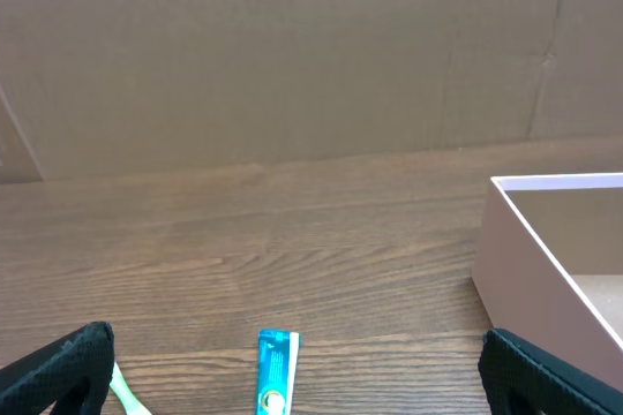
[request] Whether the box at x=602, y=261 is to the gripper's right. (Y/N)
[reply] Y.
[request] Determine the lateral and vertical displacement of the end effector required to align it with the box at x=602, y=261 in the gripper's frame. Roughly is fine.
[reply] 27 cm to the right, 11 cm down.
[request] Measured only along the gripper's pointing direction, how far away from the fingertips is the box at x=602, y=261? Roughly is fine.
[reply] Approximately 20 cm.
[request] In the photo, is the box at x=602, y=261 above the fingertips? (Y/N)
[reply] Y.
